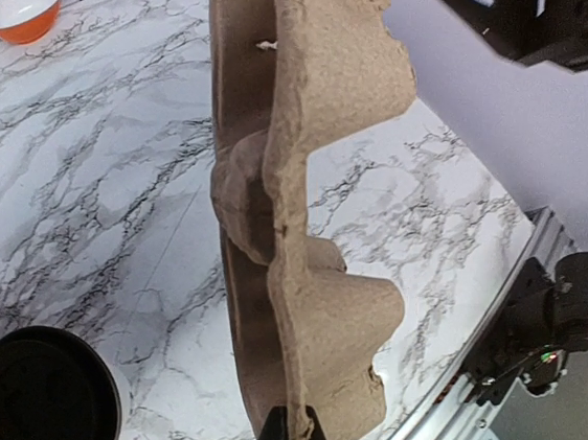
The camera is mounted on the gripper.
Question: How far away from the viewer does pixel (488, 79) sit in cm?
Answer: 42.7 cm

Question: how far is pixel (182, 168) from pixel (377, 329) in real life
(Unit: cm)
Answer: 28.5 cm

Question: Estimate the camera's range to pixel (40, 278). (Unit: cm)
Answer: 25.6 cm

